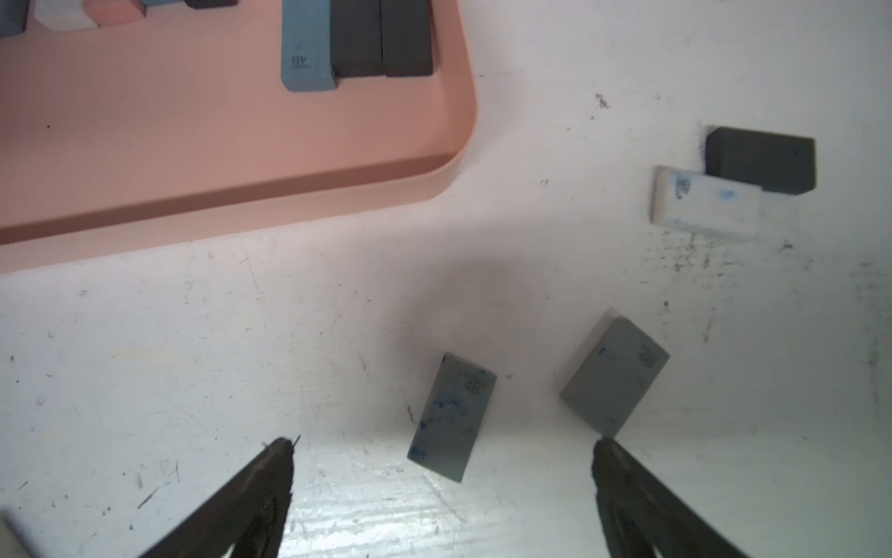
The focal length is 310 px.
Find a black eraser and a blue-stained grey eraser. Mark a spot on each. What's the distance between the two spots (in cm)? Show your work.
Black eraser: pixel (760, 160), depth ~ 15.0 cm
Blue-stained grey eraser: pixel (453, 416), depth ~ 13.5 cm
Offset across the image ~ 18.3 cm
Depth offset = 15.0 - 13.5 = 1.5 cm
Total distance = sqrt(offset across the image**2 + depth offset**2) = sqrt(18.3**2 + 1.5**2) = 18.4 cm
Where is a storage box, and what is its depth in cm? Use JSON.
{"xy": [193, 145], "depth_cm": 15.9}
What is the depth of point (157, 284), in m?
0.152
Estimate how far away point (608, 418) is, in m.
0.135
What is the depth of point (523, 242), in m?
0.154
